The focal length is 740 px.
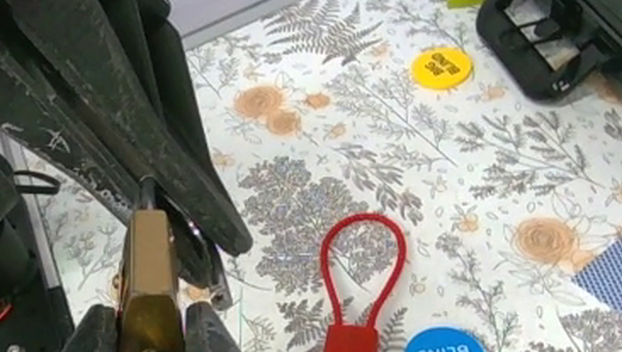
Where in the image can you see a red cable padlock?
(357, 301)

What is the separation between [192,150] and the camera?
20.2 centimetres

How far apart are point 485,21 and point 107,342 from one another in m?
0.639

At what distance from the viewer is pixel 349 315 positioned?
52.8cm

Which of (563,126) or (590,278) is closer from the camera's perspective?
(590,278)

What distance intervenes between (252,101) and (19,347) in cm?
31.2

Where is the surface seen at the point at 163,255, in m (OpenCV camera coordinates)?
(-0.027, 0.015, 0.134)

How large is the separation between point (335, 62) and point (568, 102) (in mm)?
202

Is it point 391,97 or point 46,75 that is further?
point 391,97

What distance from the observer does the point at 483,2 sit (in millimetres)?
713

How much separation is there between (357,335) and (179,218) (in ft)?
1.104

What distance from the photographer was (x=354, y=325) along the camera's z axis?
522 millimetres

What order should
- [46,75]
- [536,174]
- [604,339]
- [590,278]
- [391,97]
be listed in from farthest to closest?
[391,97]
[536,174]
[590,278]
[604,339]
[46,75]

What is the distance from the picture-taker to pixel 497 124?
25.01 inches

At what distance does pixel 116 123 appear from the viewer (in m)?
0.170

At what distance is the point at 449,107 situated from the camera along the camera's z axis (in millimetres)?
657

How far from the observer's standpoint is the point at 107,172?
0.566 ft

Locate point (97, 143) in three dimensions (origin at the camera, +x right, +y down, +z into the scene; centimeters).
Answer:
(-5.2, -0.8, 17.5)
